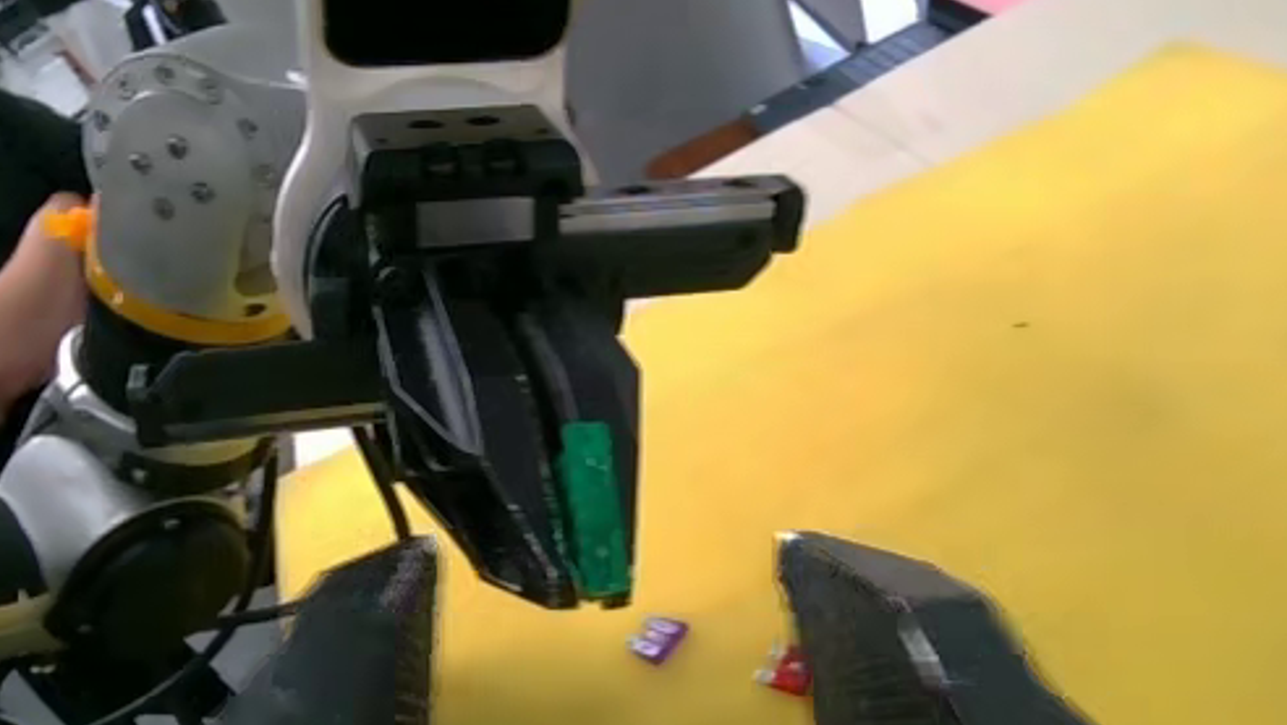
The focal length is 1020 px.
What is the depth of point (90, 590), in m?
0.31
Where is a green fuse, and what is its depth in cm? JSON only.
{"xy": [600, 553], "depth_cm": 12.4}
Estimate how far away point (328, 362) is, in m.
0.16
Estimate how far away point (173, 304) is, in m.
0.26
